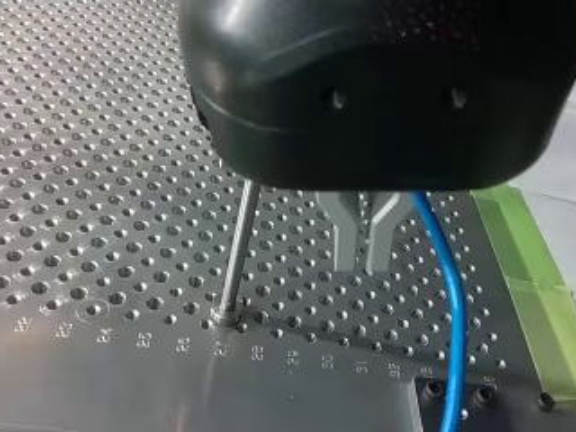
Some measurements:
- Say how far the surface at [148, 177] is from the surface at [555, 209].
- Best guess: 13.5 in.
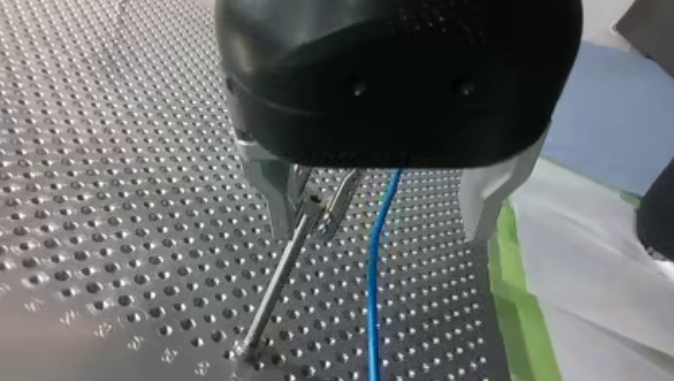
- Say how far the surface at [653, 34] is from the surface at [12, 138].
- Best guess: 53.0 in.
